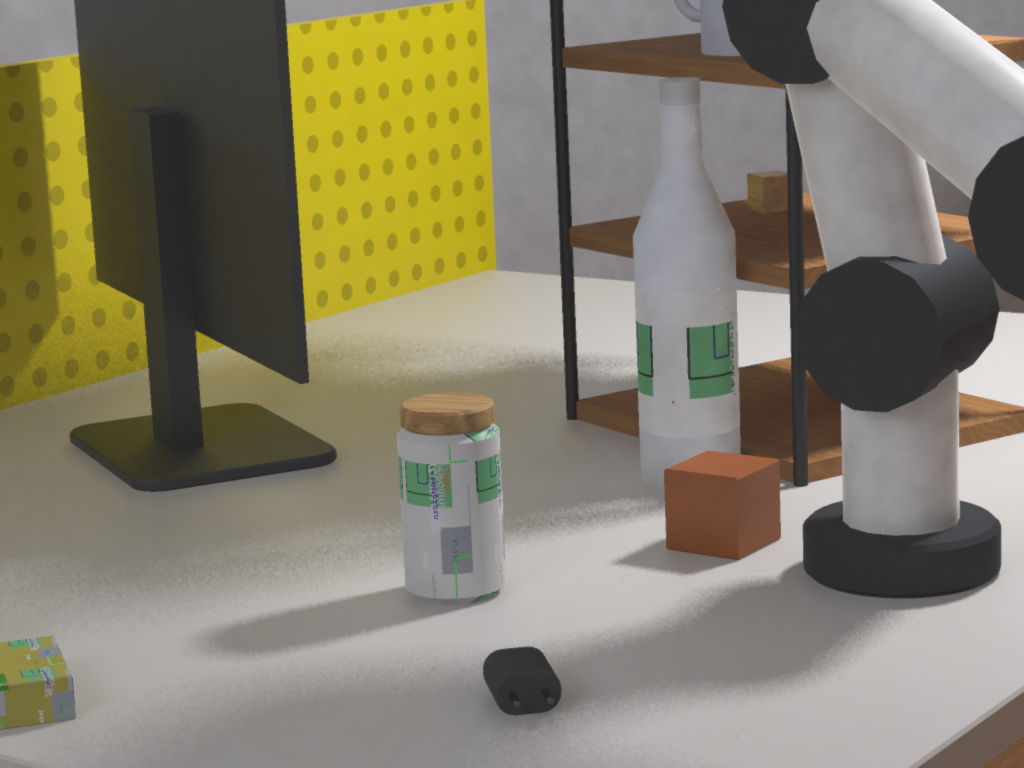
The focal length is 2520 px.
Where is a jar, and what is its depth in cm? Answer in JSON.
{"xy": [451, 498], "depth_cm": 160.9}
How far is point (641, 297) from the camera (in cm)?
186.9
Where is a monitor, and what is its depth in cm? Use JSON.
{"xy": [196, 227], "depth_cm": 198.1}
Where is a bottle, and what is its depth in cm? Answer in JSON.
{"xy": [685, 300], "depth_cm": 184.9}
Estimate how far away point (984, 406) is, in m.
2.029
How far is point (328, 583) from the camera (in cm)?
168.9
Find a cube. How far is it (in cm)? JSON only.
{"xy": [767, 191], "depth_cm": 210.3}
